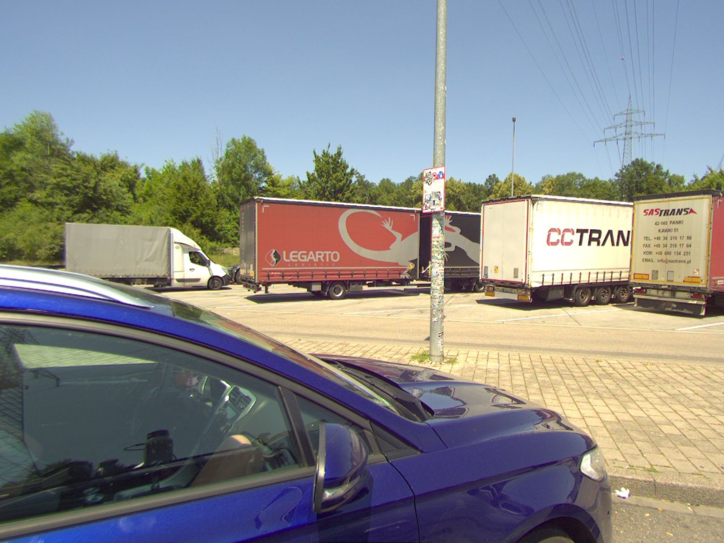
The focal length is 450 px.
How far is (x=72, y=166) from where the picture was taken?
38180mm

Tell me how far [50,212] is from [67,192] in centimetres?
194

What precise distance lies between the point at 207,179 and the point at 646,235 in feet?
131

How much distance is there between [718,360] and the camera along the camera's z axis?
6.39 m

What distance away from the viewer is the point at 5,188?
40.7 meters

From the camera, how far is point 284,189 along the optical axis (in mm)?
43474

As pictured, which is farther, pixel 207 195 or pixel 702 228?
pixel 207 195

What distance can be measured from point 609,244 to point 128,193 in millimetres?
40245

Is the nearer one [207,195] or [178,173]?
[207,195]

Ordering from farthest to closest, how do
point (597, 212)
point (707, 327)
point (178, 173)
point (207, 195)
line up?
point (178, 173) > point (207, 195) > point (597, 212) > point (707, 327)

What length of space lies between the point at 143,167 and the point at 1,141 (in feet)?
43.0

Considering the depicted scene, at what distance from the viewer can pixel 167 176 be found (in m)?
42.7

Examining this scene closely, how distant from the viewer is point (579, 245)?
17.0 m

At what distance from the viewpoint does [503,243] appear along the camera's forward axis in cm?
1657

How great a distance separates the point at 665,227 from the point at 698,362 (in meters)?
10.6

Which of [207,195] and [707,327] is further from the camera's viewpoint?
[207,195]

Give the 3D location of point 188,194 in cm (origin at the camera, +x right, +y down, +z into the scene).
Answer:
(-1449, -620, 3783)

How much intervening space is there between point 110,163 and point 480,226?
4146 centimetres

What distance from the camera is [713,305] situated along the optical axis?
16777 millimetres

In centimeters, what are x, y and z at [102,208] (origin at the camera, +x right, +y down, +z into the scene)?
(-2128, -494, 3746)

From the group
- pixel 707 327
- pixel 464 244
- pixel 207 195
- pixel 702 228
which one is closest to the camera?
pixel 707 327

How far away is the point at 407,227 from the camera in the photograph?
20.8m

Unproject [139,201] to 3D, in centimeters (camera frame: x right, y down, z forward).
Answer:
(-2153, -655, 4403)
